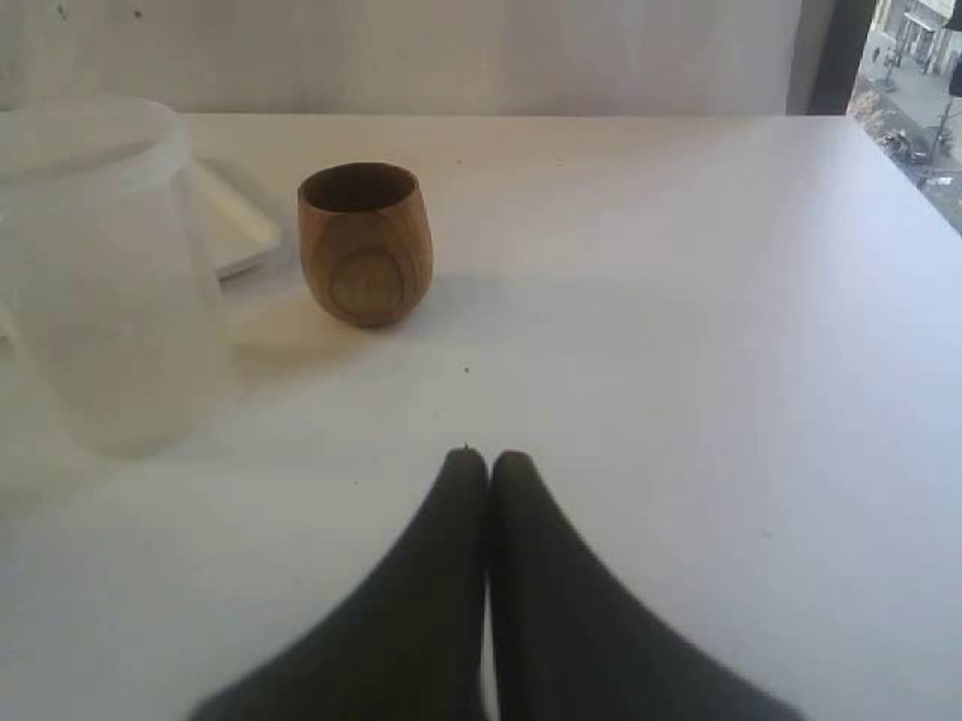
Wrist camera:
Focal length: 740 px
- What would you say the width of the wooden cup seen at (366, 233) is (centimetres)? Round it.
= 8
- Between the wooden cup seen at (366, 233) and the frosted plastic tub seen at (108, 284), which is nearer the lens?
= frosted plastic tub
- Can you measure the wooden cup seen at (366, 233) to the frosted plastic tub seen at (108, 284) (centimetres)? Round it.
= 14
